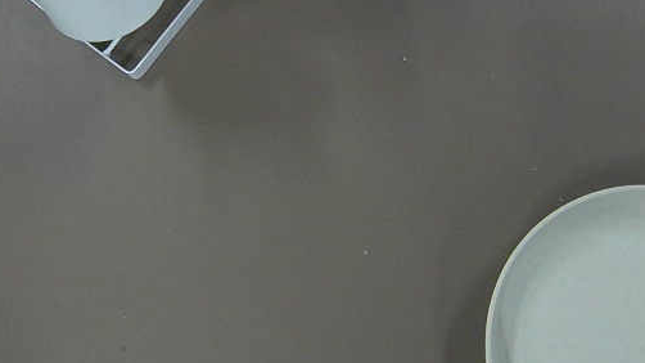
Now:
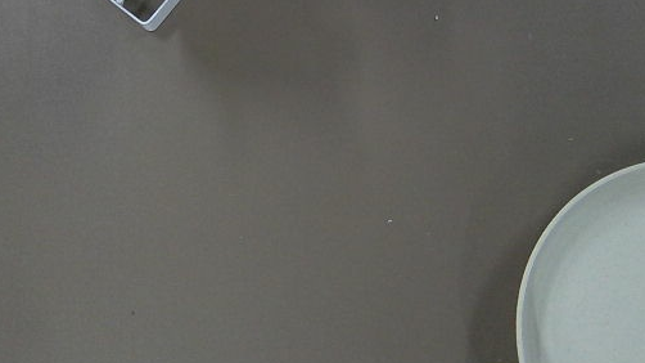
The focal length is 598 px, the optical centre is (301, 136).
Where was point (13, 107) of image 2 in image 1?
[8, 155]
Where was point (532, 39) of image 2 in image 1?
[494, 76]
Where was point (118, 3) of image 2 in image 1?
[105, 54]
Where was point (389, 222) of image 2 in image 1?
[366, 253]
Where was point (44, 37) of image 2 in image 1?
[36, 88]
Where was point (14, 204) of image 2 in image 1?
[10, 247]
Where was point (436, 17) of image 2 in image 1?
[403, 58]
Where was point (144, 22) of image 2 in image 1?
[130, 71]
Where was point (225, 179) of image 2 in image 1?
[209, 217]
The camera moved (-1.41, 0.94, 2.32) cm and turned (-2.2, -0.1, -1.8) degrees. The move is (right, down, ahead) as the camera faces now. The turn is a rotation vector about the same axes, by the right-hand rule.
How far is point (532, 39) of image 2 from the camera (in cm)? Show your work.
In image 1: (494, 76)
Lens distortion: small
Without the rotation = (494, 76) rotated by (2.2, 0.1, 1.8) degrees = (498, 59)
Parallax in x = 498 − 532 = -34 px
Pixels from centre = 498 − 301 = 197 px
Depth = (focal length × move right − pixels from centre × move ahead) ÷ parallax = (598 × (-1.41) − 197 × 2.32) ÷ (-34) = (-843.18 − 457.04) ÷ (-34) = -1300.22 ÷ (-34) = 38.2 cm
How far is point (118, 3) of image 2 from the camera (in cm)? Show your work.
In image 1: (105, 54)
Lens distortion: small
Without the rotation = (105, 54) rotated by (2.2, 0.1, 1.8) degrees = (108, 24)
Parallax in y = 24 − 3 = 21 px
Pixels from centre = 24 − 136 = -112 px
Depth = (focal length × move down − pixels from centre × move ahead) ÷ parallax = (598 × 0.94 − (-112) × 2.32) ÷ 21 = (562.12 − (-259.84)) ÷ 21 = 821.96 ÷ 21 = 39.1 cm
